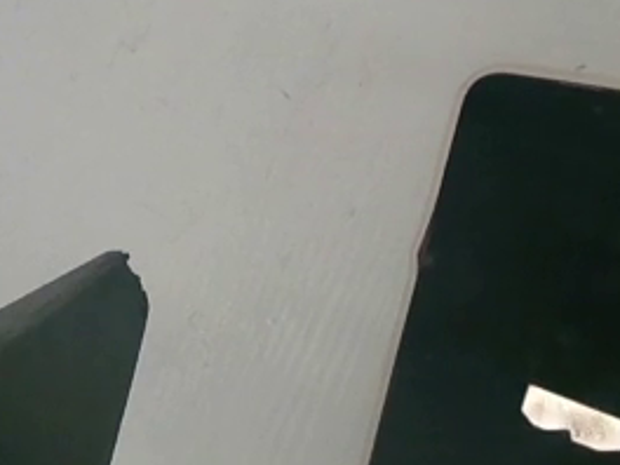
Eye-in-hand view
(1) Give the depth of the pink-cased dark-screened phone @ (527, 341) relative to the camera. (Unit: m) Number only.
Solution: 0.255
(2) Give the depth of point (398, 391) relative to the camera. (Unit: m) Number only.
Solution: 0.266
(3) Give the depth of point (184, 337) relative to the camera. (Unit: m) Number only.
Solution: 0.305
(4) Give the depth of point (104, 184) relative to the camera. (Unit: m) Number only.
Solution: 0.329
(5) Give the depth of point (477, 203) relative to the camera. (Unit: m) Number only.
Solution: 0.269
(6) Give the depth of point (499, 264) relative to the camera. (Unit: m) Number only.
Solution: 0.263
